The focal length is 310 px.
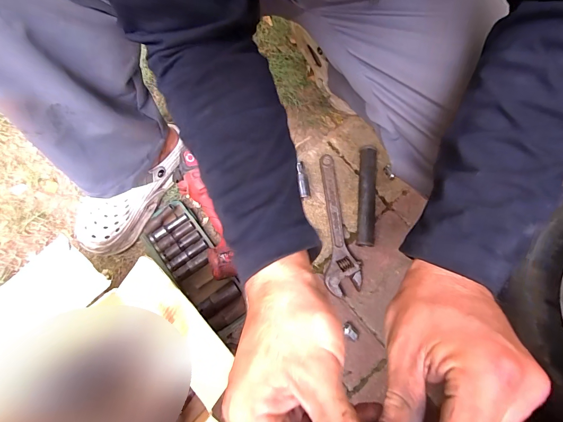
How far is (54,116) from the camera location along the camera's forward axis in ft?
1.158

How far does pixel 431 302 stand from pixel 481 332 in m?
0.030

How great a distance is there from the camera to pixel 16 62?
0.911 feet

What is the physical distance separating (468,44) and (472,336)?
1.123 ft

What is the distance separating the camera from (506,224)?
8.33 inches

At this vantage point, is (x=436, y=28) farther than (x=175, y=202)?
No

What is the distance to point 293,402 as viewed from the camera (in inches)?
6.96

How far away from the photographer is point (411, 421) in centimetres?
17.9

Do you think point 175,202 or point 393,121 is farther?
point 175,202

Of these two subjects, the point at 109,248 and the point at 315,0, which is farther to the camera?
the point at 109,248

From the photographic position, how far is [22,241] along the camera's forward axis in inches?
23.75

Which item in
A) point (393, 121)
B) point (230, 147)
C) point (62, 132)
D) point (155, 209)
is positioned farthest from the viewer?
point (155, 209)

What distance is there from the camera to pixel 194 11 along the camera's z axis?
0.801 feet

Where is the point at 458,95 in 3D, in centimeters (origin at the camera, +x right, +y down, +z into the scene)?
(20.6, -13.5, 36.3)

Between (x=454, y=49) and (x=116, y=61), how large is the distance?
380 millimetres

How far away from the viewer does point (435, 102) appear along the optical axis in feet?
1.234

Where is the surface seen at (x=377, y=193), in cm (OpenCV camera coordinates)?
(20.0, -3.7, 64.8)

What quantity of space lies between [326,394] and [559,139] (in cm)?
22.1

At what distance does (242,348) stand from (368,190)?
0.487 m

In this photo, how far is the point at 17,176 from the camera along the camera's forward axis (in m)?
0.634

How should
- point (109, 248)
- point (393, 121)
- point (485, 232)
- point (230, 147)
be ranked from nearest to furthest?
point (485, 232)
point (230, 147)
point (393, 121)
point (109, 248)

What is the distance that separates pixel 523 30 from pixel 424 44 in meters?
0.166

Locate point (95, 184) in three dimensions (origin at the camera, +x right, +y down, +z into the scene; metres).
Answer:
(-0.271, -0.038, 0.456)
